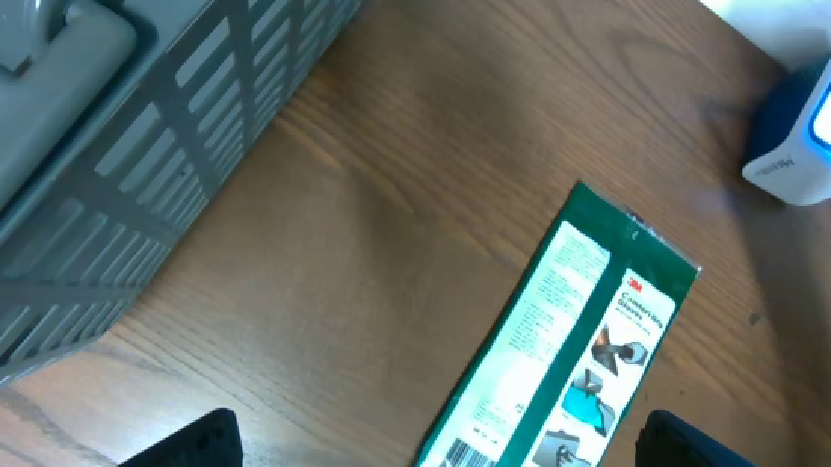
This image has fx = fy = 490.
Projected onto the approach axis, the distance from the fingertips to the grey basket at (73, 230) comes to 0.065 metres.
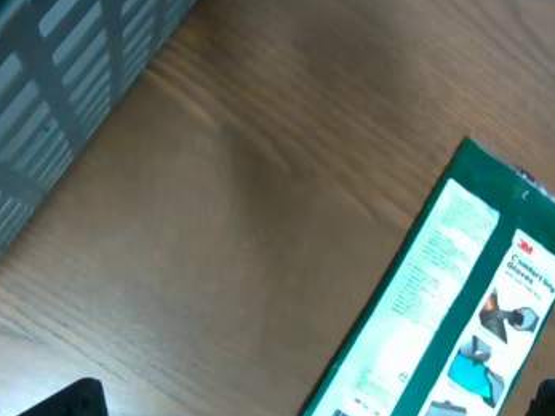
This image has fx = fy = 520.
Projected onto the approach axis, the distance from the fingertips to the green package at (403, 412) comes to 0.205 metres.
